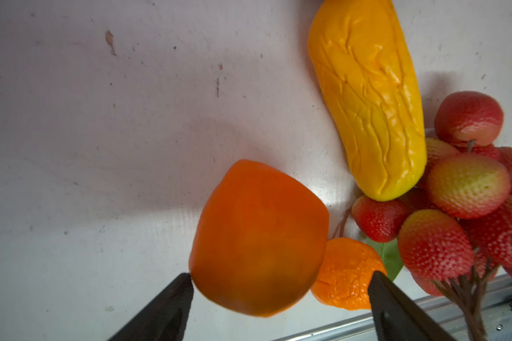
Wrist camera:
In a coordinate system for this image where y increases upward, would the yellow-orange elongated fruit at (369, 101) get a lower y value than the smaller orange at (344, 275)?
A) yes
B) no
B) no

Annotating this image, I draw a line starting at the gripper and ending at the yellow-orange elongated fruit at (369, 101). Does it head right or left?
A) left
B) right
B) right

